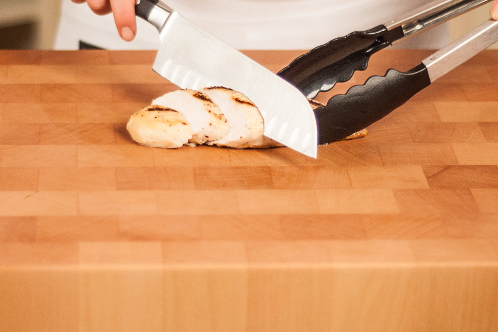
Guess how far the kitchen tongs is from the lens. Report lengths in centimeters. Tell me briefly. Maybe 81.9 centimeters.
Guess how far the santoku knife is from the lens. Report lengths in centimeters. Tell me briefly. Maybe 81.5 centimeters.
Guess how far the grilled chicken breast at (204, 120) is from the lens. Report lengths in centimeters. Tell me briefly. Maybe 79.2 centimeters.
Guess how far the spot at pixel (259, 94) is from the lens. Report lengths in centimeters. Tell me briefly. Maybe 79.8 centimeters.
